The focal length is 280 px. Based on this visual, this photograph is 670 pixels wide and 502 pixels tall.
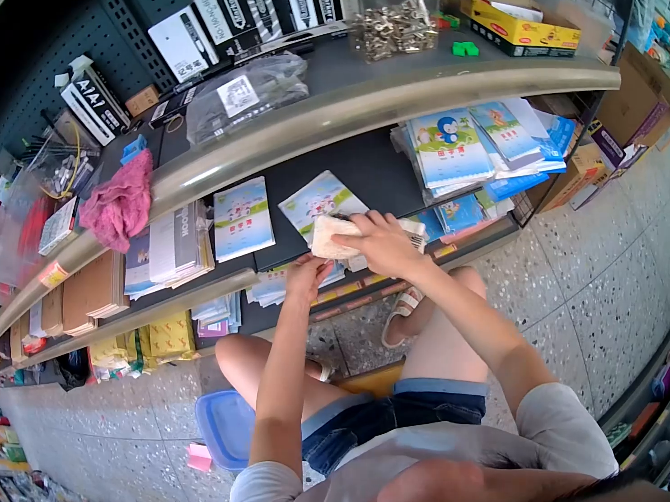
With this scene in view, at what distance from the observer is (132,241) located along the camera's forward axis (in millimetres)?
619

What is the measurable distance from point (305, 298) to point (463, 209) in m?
0.73

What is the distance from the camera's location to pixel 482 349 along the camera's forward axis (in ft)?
1.13

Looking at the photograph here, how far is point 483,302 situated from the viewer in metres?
0.37

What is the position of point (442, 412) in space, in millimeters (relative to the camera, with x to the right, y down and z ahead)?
(214, 325, 457)

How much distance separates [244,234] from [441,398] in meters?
0.55

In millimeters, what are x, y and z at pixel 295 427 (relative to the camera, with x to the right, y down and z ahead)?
(-60, 269, 357)

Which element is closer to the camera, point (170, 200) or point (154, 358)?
point (170, 200)

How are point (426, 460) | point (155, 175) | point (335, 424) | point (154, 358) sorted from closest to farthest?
point (426, 460)
point (155, 175)
point (335, 424)
point (154, 358)

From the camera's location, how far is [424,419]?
1.468 feet

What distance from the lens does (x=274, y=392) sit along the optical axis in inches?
14.86

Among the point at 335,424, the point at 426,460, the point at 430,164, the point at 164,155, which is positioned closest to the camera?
the point at 426,460

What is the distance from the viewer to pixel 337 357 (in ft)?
3.40

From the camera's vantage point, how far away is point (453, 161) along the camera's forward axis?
1.747ft

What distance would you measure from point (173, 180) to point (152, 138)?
13.0 cm

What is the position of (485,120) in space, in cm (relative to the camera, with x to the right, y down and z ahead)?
(37.2, -32.1, 55.6)

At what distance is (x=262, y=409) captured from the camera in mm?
363

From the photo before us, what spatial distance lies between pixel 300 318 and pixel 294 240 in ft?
0.61

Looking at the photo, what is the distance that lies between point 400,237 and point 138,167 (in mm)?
378

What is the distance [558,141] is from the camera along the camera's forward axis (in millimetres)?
533

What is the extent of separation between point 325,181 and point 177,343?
2.789ft

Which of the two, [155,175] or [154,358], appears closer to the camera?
[155,175]

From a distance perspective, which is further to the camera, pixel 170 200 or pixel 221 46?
pixel 221 46
